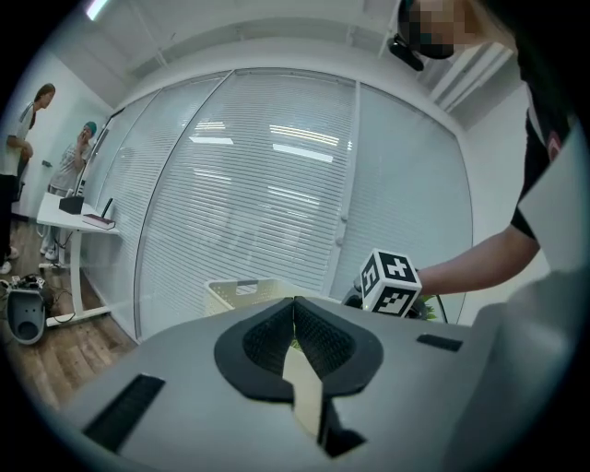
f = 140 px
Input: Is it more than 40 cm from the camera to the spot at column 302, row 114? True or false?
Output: true
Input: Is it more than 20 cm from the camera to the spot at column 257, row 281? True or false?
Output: true
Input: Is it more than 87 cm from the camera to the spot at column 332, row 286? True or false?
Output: false
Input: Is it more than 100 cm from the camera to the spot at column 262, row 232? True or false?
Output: false
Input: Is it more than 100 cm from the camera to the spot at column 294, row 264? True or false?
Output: false
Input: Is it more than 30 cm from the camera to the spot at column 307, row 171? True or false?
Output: true
